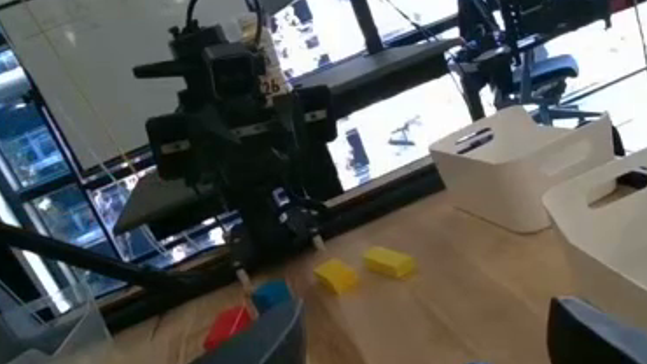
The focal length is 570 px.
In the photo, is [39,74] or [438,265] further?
[39,74]

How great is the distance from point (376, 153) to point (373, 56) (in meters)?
1.975

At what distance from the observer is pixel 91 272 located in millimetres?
760

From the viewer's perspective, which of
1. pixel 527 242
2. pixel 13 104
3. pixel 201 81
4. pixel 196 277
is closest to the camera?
pixel 527 242

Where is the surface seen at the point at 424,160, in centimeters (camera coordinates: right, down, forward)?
(17.1, -3.6, 94.9)

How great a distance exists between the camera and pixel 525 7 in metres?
2.371

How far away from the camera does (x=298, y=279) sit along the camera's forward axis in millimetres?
675

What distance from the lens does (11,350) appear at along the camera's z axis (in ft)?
2.367

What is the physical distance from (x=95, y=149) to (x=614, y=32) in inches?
123.06

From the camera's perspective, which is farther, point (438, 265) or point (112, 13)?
point (112, 13)

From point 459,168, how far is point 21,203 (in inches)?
133.17

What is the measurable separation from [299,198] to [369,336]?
0.347 meters

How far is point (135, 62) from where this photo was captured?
10.082 ft

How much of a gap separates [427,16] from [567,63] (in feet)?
2.970

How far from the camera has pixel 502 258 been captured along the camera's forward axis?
1.722 ft

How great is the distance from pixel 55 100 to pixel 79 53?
271 millimetres

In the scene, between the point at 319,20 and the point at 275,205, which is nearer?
the point at 275,205

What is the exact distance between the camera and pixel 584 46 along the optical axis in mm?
3433

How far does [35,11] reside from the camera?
2.950 metres

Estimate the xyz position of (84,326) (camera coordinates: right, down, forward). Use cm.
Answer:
(-26.8, 16.4, 65.8)

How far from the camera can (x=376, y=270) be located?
60.8cm

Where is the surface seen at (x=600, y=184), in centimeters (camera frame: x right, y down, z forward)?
(21.5, 0.2, 42.2)

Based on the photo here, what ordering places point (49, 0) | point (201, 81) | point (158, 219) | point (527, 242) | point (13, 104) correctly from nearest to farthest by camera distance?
point (527, 242) < point (201, 81) < point (158, 219) < point (49, 0) < point (13, 104)
